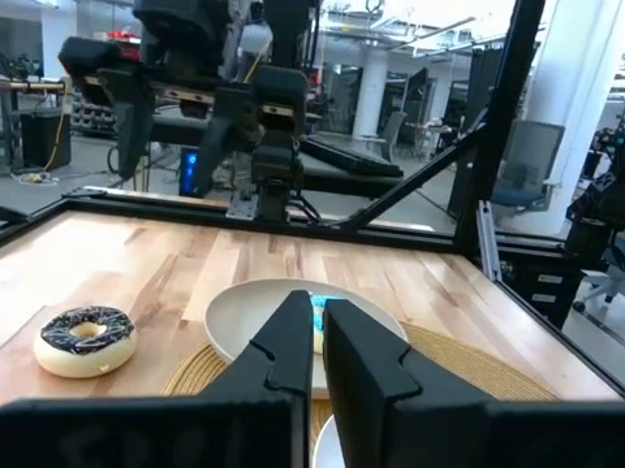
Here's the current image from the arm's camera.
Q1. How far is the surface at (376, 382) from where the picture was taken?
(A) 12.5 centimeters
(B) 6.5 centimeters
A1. B

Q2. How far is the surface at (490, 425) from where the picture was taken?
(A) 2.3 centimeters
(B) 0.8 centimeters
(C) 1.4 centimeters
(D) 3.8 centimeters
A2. D

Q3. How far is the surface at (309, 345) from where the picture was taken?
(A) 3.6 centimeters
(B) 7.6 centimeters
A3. B

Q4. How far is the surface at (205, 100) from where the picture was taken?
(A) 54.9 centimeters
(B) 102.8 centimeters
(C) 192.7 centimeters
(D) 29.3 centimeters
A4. D

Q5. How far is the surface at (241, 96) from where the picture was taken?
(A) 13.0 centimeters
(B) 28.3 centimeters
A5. B

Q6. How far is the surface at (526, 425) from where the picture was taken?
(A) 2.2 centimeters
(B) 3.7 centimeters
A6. B

